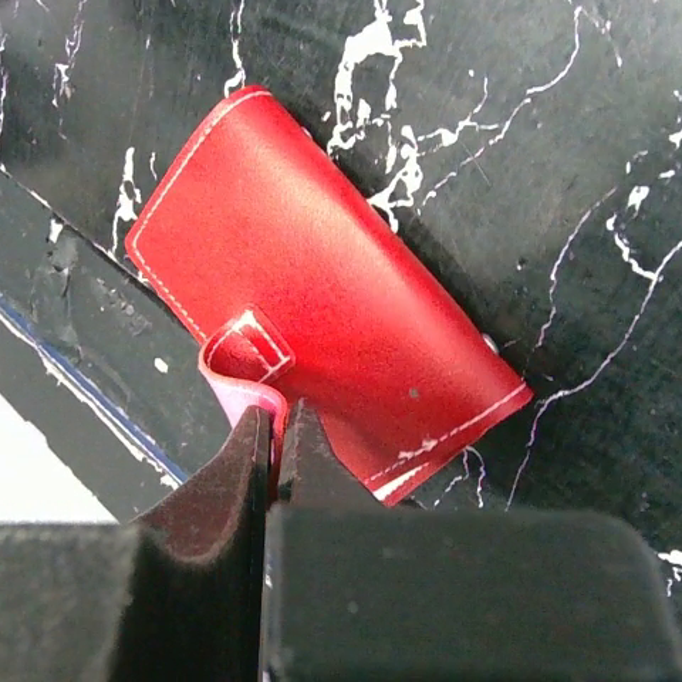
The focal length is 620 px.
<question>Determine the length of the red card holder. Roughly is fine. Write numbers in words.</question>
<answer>One hundred eight millimetres.</answer>
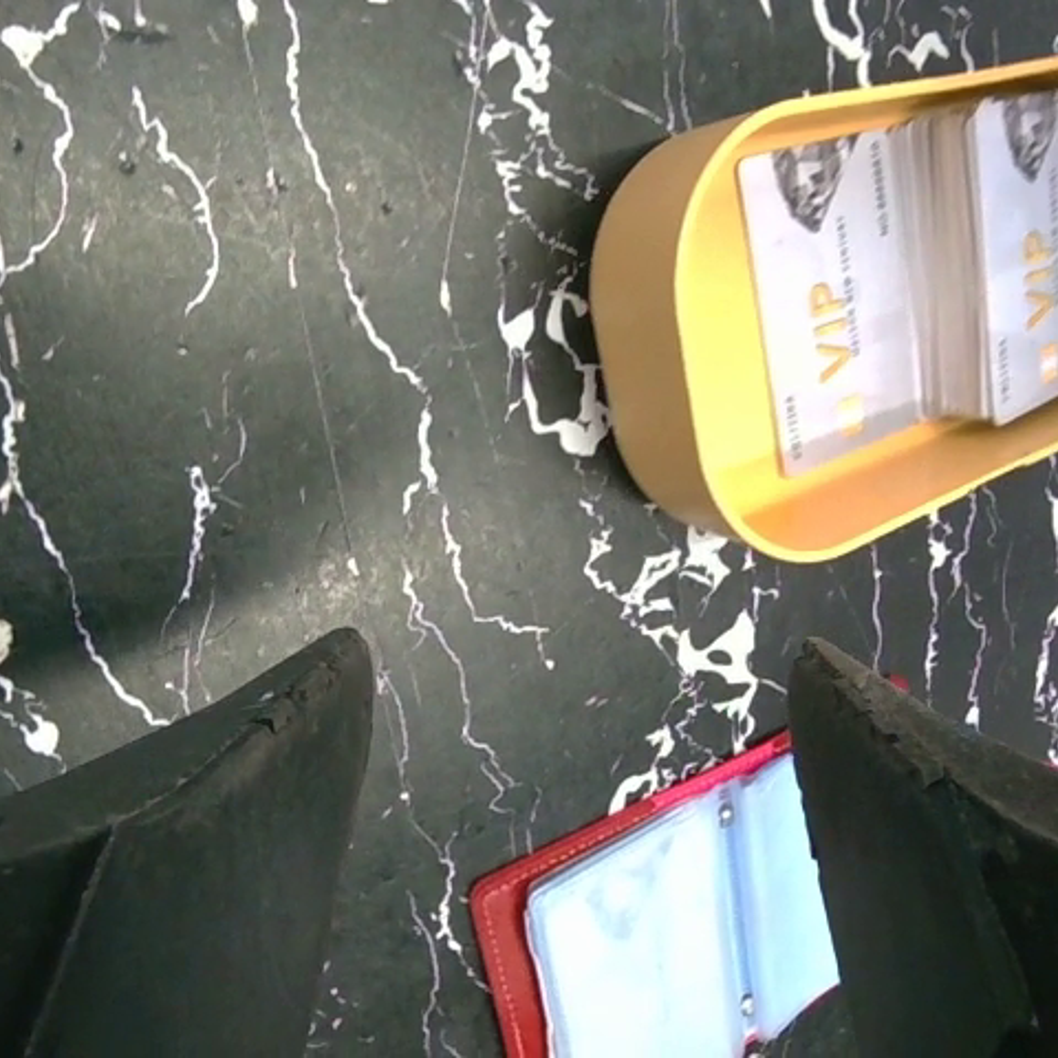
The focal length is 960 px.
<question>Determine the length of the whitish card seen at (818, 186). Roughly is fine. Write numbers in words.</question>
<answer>Eighty-three millimetres.</answer>
